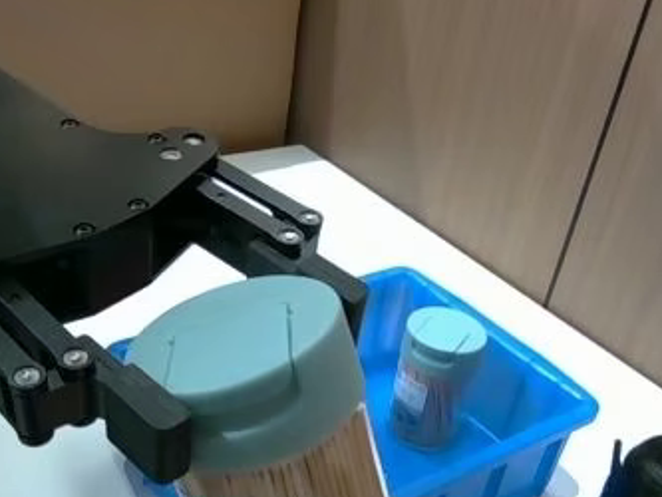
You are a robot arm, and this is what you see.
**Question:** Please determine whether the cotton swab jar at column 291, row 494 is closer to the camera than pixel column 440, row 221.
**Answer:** Yes

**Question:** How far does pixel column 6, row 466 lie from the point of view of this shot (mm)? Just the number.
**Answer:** 442

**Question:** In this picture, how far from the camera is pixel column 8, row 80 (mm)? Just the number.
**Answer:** 226

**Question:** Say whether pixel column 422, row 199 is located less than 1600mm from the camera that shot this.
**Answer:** Yes

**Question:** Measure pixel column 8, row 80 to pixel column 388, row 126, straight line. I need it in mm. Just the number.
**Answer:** 610

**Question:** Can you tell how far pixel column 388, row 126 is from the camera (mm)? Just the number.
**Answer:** 812

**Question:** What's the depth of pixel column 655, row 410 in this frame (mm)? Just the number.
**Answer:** 589

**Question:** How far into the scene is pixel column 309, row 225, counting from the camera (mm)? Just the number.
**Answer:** 201

